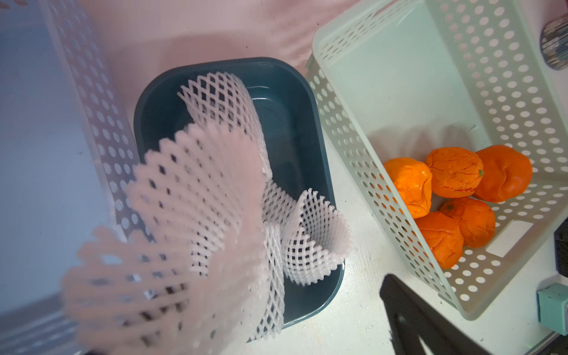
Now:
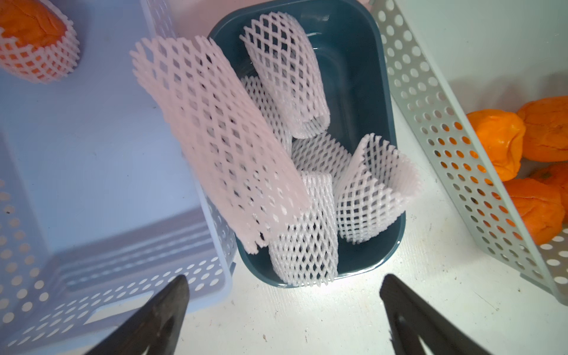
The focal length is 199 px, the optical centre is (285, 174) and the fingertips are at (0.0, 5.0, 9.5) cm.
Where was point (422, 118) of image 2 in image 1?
[355, 164]
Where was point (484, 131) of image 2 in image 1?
[403, 178]
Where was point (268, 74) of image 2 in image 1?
[206, 133]
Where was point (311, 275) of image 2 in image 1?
[258, 329]
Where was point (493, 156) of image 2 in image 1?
[411, 196]
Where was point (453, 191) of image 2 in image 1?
[385, 224]
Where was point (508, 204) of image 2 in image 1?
[421, 241]
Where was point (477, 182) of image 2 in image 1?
[400, 220]
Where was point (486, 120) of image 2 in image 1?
[403, 169]
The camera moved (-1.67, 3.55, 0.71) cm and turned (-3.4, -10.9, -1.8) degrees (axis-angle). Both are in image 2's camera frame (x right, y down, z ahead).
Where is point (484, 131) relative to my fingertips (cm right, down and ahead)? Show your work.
Match in image 1: (403, 178)
Lens distortion: small, but non-square pixels can throw off triangulation
Depth: about 19.4 cm
Right of the camera: about 19.5 cm
Down from the camera: about -3.9 cm
From the fingertips = (right, down, depth) - fingertips = (19.5, -3.9, 19.4) - (0.0, 5.0, 9.5) = (19.5, -8.9, 9.9) cm
Is that point where the fingertips would close? no
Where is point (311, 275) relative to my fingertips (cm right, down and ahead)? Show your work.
Match in image 1: (258, 329)
Lens distortion: small
With the camera's turn undone = (258, 329) rotated by (3.4, 10.9, 1.8) degrees = (292, 309)
Shift in y = 309 - 275 = 34 px
Pixels from centre = 309 - 174 = 135 px
Depth = (focal length * move down - pixels from centre * move ahead) / shift = (199 * 3.55 - 135 * 0.71) / 34 = (706.45 - 95.85) / 34 = 610.6 / 34 = 18.0 cm
Right of the camera: about 2.4 cm
Down from the camera: about 8.5 cm
From the fingertips = (right, down, depth) - fingertips = (2.4, 8.5, 18.0) - (0.0, 5.0, 9.5) = (2.4, 3.5, 8.5) cm
Is that point where the fingertips would close? no
